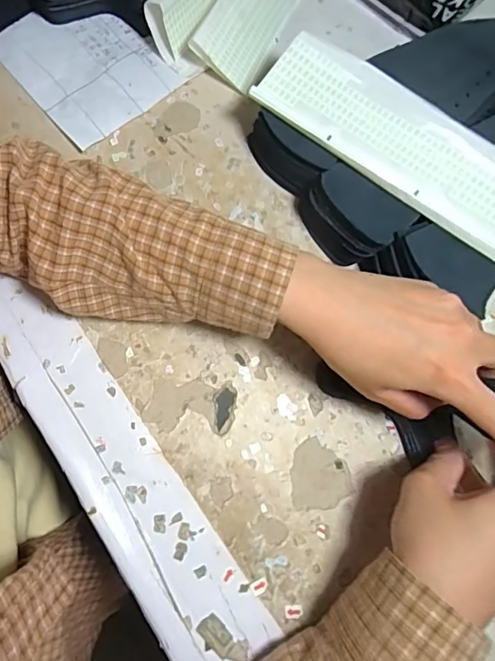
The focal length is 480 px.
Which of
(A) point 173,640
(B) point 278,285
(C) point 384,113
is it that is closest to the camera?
(B) point 278,285

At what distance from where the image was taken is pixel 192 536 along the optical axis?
33.2 cm

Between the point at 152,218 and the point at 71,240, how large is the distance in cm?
5.2

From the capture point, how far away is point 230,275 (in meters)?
0.278

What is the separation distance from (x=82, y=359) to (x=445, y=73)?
344 millimetres

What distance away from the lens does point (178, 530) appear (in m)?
0.330

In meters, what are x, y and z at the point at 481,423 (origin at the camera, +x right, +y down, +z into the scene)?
(0.114, 0.043, 0.289)

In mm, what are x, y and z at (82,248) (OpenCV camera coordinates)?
(-104, -53, 282)

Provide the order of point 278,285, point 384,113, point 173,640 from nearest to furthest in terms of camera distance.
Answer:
point 278,285
point 173,640
point 384,113

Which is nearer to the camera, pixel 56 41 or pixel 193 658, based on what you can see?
pixel 193 658

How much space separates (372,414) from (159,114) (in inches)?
11.15

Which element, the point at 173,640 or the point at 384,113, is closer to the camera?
the point at 173,640

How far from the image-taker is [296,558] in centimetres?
34.3

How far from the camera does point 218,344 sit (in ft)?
1.175

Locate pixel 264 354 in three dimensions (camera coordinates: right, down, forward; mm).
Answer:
(8, 13, 365)

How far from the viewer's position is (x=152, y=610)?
320mm

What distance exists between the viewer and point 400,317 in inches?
11.30

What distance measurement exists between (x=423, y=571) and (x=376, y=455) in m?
0.095

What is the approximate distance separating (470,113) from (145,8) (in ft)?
0.860

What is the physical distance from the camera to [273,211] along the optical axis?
0.385 m

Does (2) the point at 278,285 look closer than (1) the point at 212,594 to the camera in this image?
Yes

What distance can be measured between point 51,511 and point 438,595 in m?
0.292

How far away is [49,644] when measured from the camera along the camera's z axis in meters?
0.297
